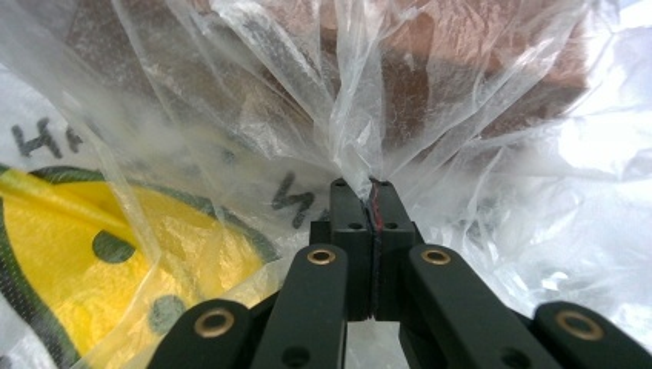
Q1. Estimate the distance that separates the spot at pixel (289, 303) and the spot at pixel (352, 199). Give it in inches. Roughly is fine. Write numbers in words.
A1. two inches

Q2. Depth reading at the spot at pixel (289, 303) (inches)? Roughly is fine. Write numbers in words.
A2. two inches

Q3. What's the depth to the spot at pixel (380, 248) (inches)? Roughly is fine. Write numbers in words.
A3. three inches

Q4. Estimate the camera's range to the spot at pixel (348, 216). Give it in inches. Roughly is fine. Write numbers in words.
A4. three inches

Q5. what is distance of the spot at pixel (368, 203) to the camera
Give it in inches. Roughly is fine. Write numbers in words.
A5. four inches

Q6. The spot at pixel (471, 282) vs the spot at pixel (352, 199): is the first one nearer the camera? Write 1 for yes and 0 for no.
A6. 1

